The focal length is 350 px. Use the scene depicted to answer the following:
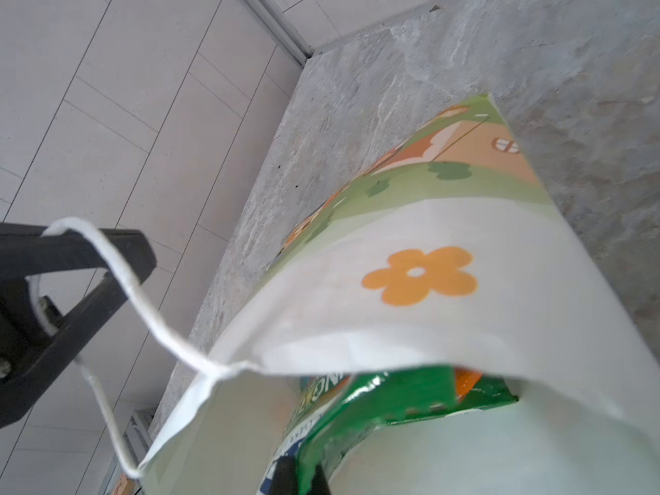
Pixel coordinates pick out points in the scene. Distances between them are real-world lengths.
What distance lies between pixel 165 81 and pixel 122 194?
0.624 ft

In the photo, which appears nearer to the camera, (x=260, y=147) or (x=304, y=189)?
(x=304, y=189)

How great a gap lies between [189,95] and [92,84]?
0.147 meters

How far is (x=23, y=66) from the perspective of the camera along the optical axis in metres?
0.457

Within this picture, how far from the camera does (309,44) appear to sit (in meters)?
0.713

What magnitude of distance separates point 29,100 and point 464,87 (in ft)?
1.872

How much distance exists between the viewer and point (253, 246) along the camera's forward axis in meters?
0.570

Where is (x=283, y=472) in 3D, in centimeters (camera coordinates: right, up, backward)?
(-1.1, -4.9, -7.6)

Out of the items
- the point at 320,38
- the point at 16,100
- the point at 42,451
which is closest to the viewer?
the point at 16,100

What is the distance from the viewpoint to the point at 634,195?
0.280 metres

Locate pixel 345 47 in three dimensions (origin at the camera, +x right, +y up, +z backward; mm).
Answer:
(21, 310, -619)

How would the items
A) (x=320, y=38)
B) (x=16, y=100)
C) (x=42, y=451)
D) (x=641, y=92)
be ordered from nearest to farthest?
(x=641, y=92), (x=16, y=100), (x=42, y=451), (x=320, y=38)

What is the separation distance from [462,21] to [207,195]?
467 mm

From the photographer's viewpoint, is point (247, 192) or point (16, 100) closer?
point (16, 100)

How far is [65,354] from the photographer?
136 mm

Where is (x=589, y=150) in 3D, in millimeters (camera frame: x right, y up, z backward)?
(208, 71, -312)

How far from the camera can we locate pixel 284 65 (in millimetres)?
727

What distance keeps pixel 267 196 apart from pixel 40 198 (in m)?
0.338

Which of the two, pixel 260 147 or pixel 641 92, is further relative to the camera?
pixel 260 147

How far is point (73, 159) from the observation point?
1.664ft

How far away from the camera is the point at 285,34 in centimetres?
69.9

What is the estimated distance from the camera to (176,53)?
0.588m

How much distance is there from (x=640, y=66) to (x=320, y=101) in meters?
0.405
